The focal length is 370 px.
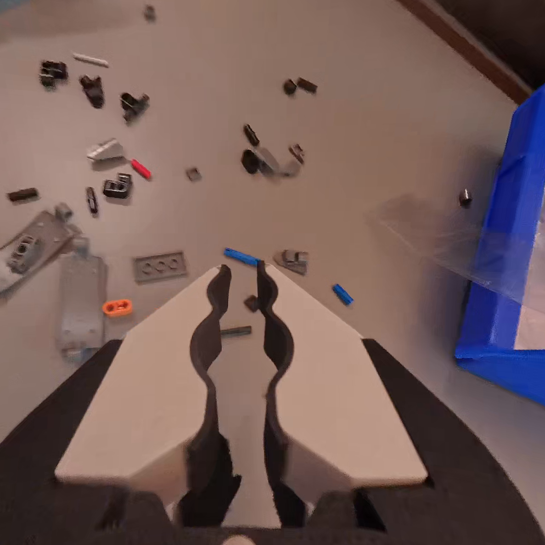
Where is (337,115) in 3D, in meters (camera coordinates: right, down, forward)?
(0.047, -0.118, 0.301)

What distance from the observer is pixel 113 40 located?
0.277 m

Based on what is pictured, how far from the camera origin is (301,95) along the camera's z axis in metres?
0.300

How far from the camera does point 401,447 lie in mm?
68

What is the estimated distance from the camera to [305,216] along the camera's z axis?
0.263 metres

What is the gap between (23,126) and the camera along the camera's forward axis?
0.237 meters

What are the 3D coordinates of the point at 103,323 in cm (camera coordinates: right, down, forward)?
(-9.9, 3.0, 20.4)

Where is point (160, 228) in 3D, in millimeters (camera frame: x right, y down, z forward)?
(-73, -27, 235)

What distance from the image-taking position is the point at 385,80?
32.5cm

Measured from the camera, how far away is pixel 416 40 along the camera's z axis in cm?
35.0

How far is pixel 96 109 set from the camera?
254 mm

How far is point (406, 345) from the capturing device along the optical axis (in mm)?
246
